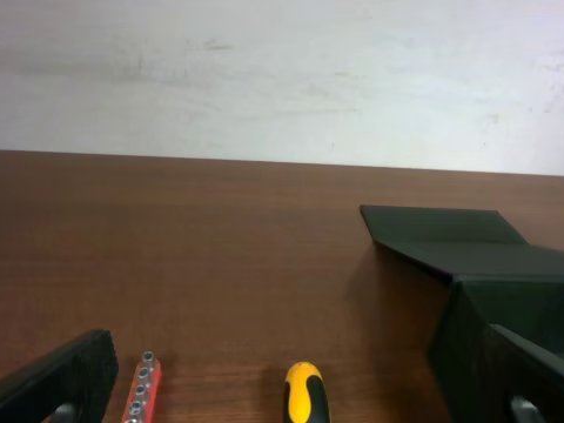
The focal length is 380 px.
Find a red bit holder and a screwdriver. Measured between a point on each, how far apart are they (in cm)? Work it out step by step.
Red bit holder: pixel (147, 380), depth ≈ 25.3 cm
Screwdriver: pixel (306, 401), depth ≈ 23.5 cm
Difference across the image ≈ 10.6 cm
Depth difference = 25.3 - 23.5 = 1.8 cm
Distance = √(difference across the image² + depth difference²) = √(10.6² + 1.8²) = 10.8 cm
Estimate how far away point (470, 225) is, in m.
0.51
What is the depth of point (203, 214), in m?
0.47
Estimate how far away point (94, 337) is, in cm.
8.7
